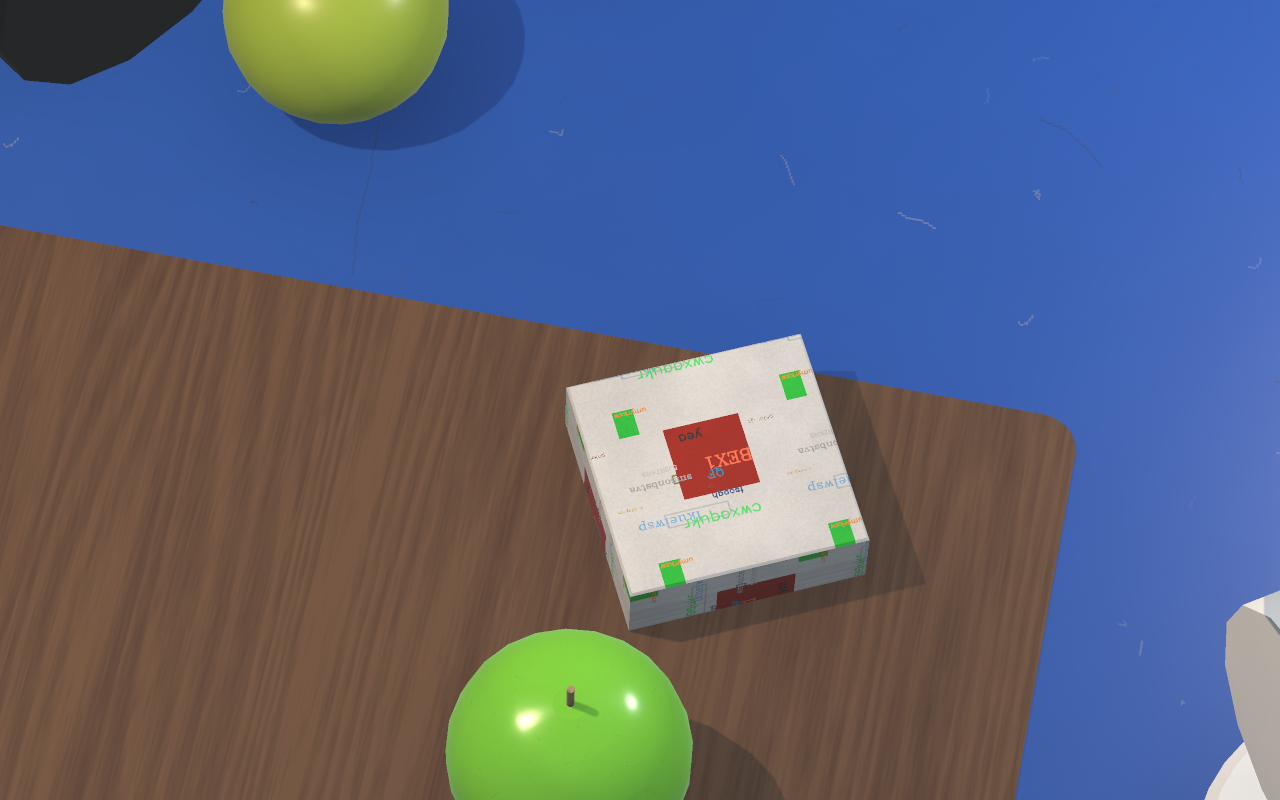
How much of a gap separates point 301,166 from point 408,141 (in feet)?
0.13

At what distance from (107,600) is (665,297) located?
8.63 inches

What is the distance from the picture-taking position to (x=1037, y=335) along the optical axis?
69.18 inches

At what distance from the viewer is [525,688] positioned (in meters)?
1.61

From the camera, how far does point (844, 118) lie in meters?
1.80

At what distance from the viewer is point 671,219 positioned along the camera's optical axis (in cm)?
177.6

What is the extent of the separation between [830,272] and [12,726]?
0.32m

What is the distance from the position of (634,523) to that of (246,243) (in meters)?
0.18

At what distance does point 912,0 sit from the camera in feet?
5.98

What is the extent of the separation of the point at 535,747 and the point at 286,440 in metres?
0.18

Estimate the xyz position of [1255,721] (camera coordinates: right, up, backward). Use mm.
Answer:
(184, -96, -1535)

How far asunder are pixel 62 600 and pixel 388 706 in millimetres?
115

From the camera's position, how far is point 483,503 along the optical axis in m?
1.72

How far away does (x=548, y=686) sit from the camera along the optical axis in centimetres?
160.9

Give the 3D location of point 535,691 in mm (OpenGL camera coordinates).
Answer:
(-33, -91, -1609)

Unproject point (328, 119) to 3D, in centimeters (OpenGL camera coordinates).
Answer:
(-10.7, 9.6, -176.3)

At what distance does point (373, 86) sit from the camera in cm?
174.8

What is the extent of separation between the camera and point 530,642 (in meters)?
1.63
